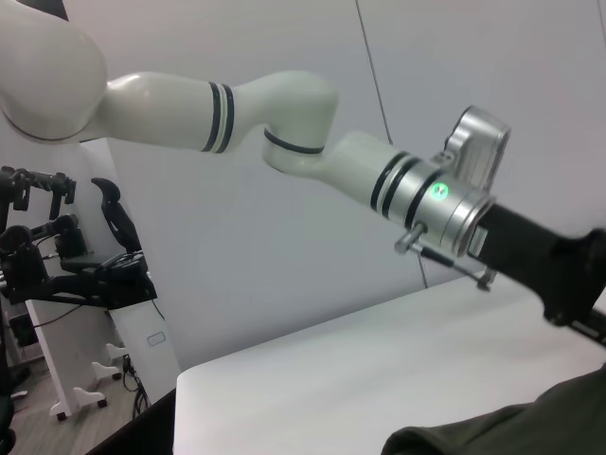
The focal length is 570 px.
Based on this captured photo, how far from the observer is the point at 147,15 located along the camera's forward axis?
0.812m

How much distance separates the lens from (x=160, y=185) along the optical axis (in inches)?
33.12

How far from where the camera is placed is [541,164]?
94.6 cm

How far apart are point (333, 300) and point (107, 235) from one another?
4.031 metres

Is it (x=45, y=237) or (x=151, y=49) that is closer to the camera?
(x=151, y=49)

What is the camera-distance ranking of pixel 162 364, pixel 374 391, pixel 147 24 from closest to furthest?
pixel 374 391 → pixel 147 24 → pixel 162 364

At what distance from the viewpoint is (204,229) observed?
858 millimetres

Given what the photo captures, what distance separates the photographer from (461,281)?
896 mm

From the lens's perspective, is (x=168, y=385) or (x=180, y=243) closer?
(x=180, y=243)

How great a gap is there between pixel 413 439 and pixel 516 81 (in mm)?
686

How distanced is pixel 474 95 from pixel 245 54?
0.364 metres

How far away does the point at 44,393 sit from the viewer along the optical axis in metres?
4.365

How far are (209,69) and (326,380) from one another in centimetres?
46.9

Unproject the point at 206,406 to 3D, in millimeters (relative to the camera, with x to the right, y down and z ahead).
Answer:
(-120, 207, 676)

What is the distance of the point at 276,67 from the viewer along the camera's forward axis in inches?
33.32

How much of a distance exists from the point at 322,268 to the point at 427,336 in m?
0.239

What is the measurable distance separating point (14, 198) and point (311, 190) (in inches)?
44.61

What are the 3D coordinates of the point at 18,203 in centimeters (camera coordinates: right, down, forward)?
(-83.0, -7.5, 165.3)

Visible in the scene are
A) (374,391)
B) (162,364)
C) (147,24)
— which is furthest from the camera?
(162,364)

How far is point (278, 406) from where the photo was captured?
2.031 ft

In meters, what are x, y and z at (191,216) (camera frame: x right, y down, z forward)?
(-0.175, -0.019, 0.853)

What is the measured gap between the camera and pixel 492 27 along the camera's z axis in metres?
0.907

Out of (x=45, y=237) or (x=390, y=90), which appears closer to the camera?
(x=390, y=90)
